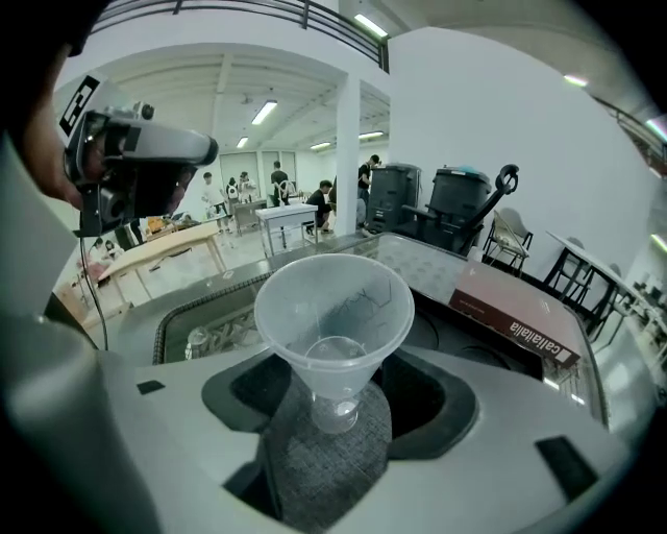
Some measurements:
Of the pair the spot at pixel <205, 308> and the spot at pixel <227, 180>, the one farther out is the spot at pixel <227, 180>.
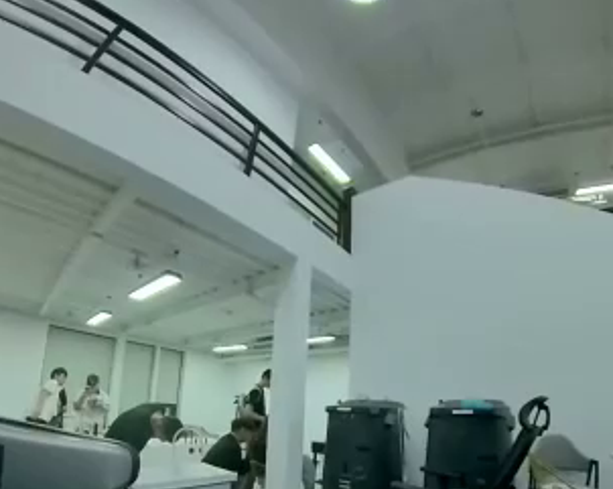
Of the pair the spot at pixel <441, 78> and the spot at pixel <319, 234>, the one farther out is the spot at pixel <441, 78>.
